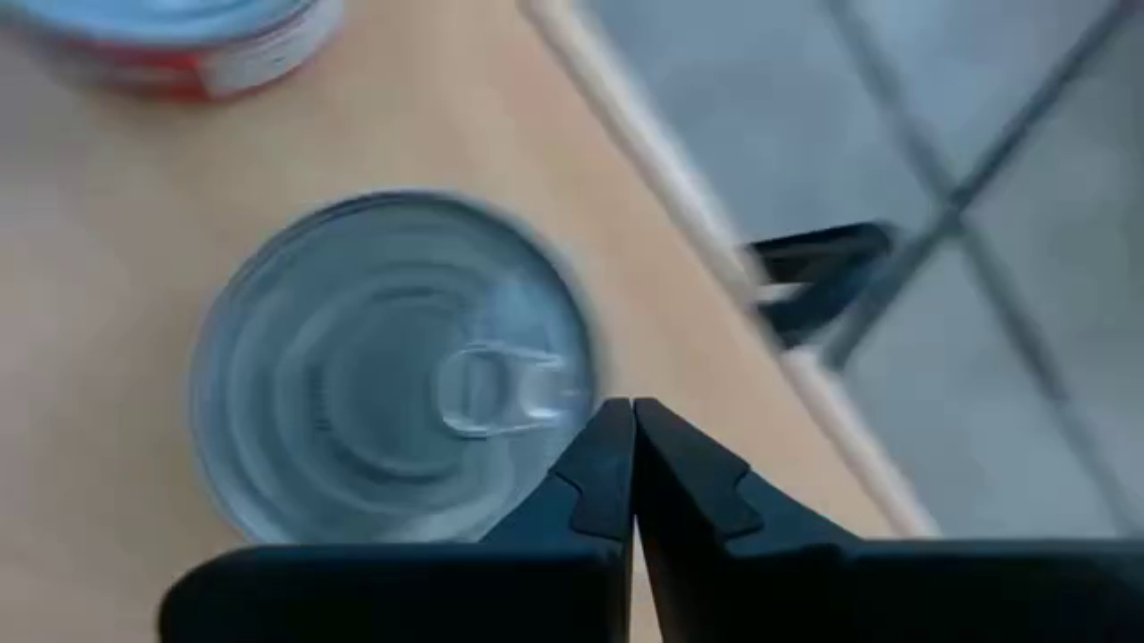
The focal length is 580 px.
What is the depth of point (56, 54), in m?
0.127
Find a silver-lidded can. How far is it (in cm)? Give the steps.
Position in the image: (395, 375)
Edges: (193, 367), (596, 367)
Apparent span = 596 - 193 = 403 px
Physical span ~ 8.8 cm
Depth = focal length * physical span / apparent span = 580 * 8.8 / 403 = 12.7 cm
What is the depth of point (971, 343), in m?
1.139
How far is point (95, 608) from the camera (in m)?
0.128
